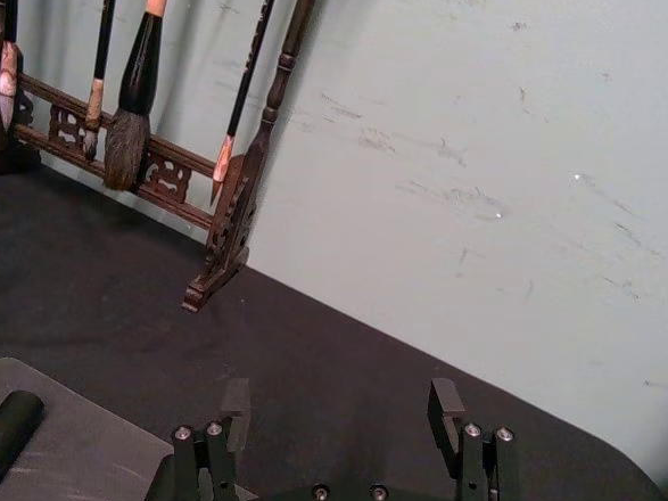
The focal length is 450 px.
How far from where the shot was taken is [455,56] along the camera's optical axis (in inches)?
13.26

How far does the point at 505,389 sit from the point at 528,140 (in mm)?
226

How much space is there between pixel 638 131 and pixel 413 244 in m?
0.18

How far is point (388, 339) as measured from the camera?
1.398 feet

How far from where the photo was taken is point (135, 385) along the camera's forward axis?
11.02 inches

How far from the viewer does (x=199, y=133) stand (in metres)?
0.42

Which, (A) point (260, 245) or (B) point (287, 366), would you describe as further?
(A) point (260, 245)

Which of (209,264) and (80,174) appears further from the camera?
(80,174)

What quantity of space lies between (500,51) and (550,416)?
12.47 inches

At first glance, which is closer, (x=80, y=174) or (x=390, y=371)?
(x=390, y=371)

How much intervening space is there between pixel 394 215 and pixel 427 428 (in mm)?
174

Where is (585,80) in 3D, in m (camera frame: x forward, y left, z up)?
(0.319, -0.177, 0.120)

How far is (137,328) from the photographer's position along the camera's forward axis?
1.056 ft

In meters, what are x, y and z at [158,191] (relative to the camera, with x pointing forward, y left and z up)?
(0.385, 0.153, 0.051)

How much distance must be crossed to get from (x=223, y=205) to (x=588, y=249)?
0.963 feet

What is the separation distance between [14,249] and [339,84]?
0.29 meters

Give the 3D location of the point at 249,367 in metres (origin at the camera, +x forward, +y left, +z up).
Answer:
(0.330, 0.063, -0.087)

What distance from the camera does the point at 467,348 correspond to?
1.365 feet

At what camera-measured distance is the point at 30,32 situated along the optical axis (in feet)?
1.41

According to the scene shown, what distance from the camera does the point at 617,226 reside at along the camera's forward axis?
347 millimetres

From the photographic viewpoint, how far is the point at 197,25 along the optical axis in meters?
0.38
